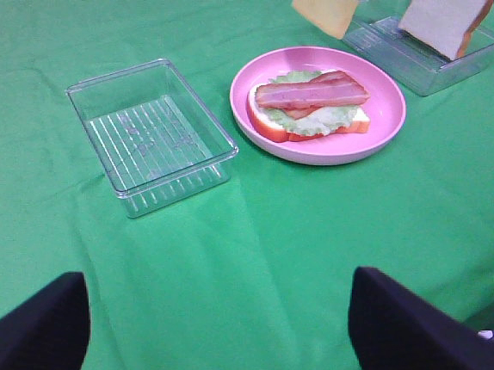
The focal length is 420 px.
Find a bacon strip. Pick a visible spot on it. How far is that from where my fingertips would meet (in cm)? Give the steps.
Where the fingertips would meet: pixel (217, 299), depth ≈ 12.1 cm
Bacon strip: pixel (335, 88), depth ≈ 52.0 cm
Ahead = object depth - fingertip depth = 52.0 - 12.1 = 39.9 cm
Right of the fingertips ≈ 14.3 cm
Down from the fingertips ≈ -15.3 cm
Total distance = sqrt(ahead^2 + right^2 + down^2) = sqrt(39.9^2 + 14.3^2 + (-15.3)^2) = 45.1 cm
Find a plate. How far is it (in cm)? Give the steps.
Pixel: (385, 107)
Edge pixels: (231, 105), (404, 105)
Size in the image = 404 - 231 = 173 px
Physical size ≈ 20.7 cm
Distance = focal length * physical size / size in the image = 420 * 20.7 / 173 = 50.3 cm
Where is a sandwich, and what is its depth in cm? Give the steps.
Pixel: (304, 105)
Edge pixels: (247, 110), (365, 100)
Size in the image = sqrt((365 - 247)^2 + (110 - 100)^2) = 118 px
Physical size ≈ 14.2 cm
Distance = focal length * physical size / size in the image = 420 * 14.2 / 118 = 50.5 cm
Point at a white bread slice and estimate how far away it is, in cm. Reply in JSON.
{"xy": [444, 25], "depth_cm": 60.8}
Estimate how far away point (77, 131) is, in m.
0.53
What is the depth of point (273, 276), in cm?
39.5
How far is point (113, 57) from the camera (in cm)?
63.1
